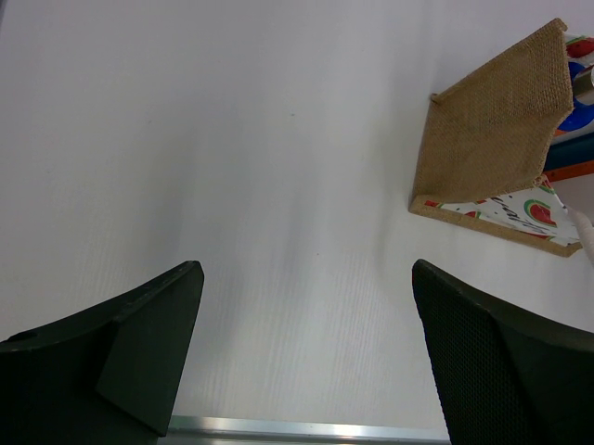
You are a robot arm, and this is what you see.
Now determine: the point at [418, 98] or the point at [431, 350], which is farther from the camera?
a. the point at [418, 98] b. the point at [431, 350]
a
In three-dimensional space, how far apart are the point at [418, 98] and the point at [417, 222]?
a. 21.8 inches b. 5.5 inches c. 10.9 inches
b
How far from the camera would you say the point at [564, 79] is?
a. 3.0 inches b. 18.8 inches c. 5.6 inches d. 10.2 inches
d
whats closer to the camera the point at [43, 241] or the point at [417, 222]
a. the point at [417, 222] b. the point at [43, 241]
b
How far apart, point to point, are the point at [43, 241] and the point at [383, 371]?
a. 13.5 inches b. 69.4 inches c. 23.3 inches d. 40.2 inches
a
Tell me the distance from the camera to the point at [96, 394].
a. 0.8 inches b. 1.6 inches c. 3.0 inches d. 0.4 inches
c
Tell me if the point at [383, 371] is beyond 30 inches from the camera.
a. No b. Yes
a
